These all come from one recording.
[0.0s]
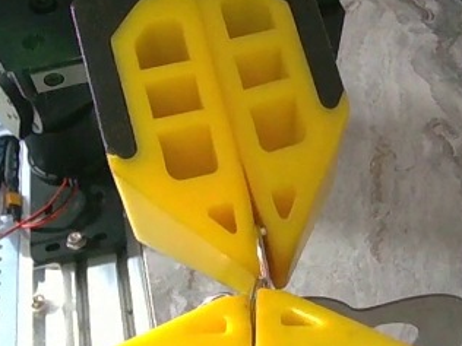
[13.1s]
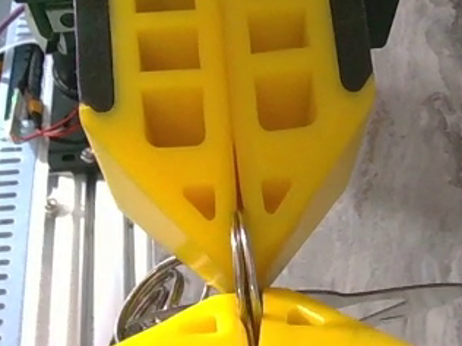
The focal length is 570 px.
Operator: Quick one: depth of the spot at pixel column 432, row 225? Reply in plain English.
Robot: 46.5 centimeters or so.
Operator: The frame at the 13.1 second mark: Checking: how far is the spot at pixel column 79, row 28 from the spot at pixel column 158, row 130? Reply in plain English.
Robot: I'd say 2.3 centimeters.
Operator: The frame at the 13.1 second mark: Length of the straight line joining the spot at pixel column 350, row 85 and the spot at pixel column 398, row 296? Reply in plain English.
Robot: 36.8 centimeters or so.
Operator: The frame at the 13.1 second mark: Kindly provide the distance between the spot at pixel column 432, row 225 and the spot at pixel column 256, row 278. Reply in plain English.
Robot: Around 40.6 centimeters, point to point.
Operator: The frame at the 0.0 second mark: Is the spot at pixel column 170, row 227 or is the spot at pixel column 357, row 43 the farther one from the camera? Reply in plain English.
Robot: The spot at pixel column 357, row 43 is more distant.
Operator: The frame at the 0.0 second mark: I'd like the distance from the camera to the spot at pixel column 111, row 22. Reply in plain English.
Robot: The spot at pixel column 111, row 22 sits about 12.0 centimeters away.
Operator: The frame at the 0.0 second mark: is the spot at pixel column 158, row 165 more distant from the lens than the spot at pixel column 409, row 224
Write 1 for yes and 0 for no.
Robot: 0
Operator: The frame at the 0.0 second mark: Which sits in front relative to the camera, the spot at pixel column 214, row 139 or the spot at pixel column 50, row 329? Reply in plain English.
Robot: Should be the spot at pixel column 214, row 139.
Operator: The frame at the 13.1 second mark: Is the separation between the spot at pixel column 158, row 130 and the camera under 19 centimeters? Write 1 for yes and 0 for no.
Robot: 1
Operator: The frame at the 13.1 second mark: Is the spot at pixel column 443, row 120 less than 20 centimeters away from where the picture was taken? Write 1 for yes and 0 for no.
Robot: 0
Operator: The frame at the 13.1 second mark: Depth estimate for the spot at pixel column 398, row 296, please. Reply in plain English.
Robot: About 43.4 centimeters from the camera.
